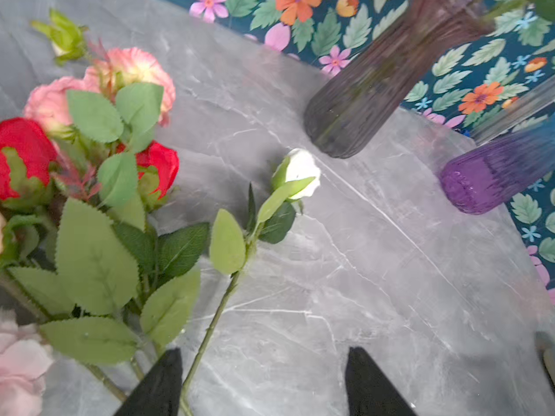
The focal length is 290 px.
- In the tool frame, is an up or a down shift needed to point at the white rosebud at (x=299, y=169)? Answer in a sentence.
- To aim directly at the white rosebud at (x=299, y=169), the end effector must shift, in its own frame, down.
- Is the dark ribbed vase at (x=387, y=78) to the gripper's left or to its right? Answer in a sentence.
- Measured against the claw, the dark ribbed vase at (x=387, y=78) lies right.
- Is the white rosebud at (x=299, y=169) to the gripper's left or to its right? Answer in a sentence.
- Measured against the claw, the white rosebud at (x=299, y=169) lies right.
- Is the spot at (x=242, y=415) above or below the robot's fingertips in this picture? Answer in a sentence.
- In the picture, the spot at (x=242, y=415) is below the robot's fingertips.
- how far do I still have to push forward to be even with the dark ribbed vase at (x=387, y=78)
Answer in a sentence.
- The approach depth from the fingertips to the dark ribbed vase at (x=387, y=78) is about 11.7 in.
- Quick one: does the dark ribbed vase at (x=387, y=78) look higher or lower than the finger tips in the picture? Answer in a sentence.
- The dark ribbed vase at (x=387, y=78) is higher in the picture.
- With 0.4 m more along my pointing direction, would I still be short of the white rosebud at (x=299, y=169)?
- no
